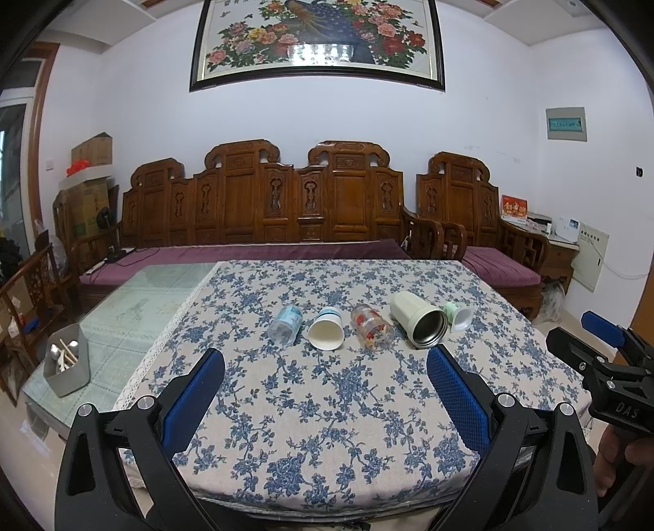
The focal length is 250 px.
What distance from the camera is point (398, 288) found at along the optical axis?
74.5 cm

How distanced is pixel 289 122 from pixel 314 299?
1307 mm

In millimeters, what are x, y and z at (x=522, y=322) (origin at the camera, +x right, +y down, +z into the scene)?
(559, 128, 548)

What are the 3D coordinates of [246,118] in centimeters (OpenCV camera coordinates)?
(-53.4, -106.6, 137.1)

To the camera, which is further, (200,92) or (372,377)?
(200,92)

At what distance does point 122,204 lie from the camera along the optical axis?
150.4cm

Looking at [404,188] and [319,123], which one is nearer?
[319,123]

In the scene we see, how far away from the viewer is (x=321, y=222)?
154.6 centimetres

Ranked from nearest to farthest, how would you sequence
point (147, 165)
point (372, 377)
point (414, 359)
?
point (372, 377), point (414, 359), point (147, 165)

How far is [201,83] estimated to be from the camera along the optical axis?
1.216 m

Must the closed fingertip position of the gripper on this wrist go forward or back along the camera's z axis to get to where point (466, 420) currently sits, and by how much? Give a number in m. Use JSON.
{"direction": "back", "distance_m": 0.060}

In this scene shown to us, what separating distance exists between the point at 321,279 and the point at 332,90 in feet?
4.418

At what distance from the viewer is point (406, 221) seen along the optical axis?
1.476 m

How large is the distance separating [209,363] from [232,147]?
5.581 ft

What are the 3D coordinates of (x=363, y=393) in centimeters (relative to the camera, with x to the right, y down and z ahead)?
(6.3, 19.5, 38.7)

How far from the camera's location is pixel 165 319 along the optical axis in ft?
1.849

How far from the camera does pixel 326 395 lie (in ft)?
1.261

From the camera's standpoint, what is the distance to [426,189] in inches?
60.23

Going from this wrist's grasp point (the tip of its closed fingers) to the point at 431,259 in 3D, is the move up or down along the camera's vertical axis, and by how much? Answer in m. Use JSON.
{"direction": "up", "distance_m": 0.118}

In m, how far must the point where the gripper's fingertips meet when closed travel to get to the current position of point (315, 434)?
0.266

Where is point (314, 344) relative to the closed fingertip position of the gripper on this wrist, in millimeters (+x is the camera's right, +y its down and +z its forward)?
(-24, 100, 362)

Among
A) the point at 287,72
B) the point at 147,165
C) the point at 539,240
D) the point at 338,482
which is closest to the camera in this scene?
the point at 338,482

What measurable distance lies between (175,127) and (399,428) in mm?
2071

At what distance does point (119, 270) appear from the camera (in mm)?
1102

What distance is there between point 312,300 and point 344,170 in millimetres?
1121

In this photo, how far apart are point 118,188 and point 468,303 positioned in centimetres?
245.4
